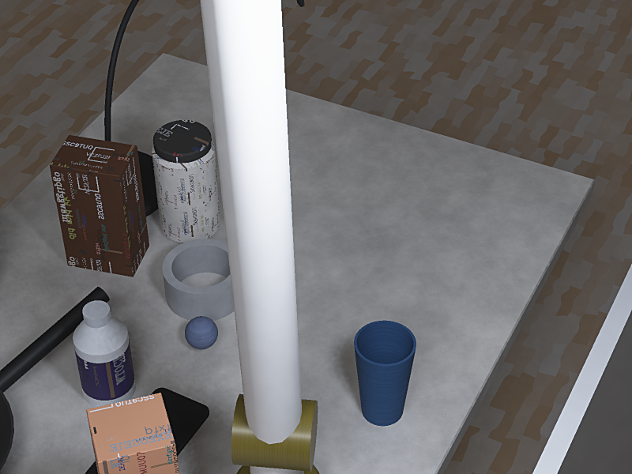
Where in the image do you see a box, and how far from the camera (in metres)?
(100, 205), 1.616 metres

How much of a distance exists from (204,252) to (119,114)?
14.44 inches

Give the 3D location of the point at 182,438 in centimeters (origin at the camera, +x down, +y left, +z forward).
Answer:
(22.5, 15.0, 148.5)

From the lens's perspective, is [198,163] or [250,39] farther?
[198,163]

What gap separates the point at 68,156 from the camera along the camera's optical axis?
5.261 feet

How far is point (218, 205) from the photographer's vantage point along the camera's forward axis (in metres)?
1.732

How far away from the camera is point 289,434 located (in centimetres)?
130.8

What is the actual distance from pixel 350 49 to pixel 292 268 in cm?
249.7

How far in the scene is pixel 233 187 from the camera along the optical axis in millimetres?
1036

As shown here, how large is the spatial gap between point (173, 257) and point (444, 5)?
2.259m

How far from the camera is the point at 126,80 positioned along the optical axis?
3.475 metres

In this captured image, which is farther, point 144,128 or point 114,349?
point 144,128

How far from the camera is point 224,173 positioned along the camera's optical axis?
3.391ft

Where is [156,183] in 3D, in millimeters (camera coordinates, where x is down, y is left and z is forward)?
(-68, 202, 1688)

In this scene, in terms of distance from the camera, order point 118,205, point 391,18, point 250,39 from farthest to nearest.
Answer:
point 391,18 > point 118,205 > point 250,39

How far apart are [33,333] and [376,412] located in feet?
1.438

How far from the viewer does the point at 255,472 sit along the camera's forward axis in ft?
4.468

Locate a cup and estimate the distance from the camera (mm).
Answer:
[384, 379], 1441 mm

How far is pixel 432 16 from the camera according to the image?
3693 millimetres
